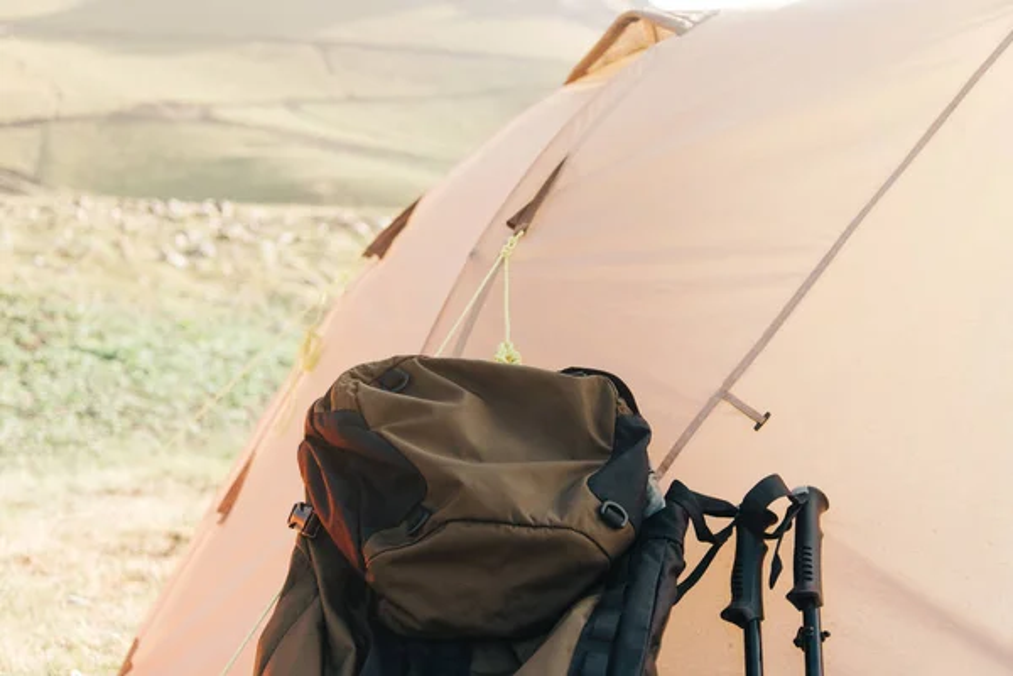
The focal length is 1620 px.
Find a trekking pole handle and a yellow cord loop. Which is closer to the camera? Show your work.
Trekking pole handle: at (809, 551), depth ≈ 168.7 cm
Yellow cord loop: at (507, 343), depth ≈ 209.8 cm
Comparison: 168.7 < 209.8
Closer to the camera: trekking pole handle
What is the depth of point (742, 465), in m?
1.894
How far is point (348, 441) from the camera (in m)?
1.754
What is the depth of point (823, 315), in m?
1.939
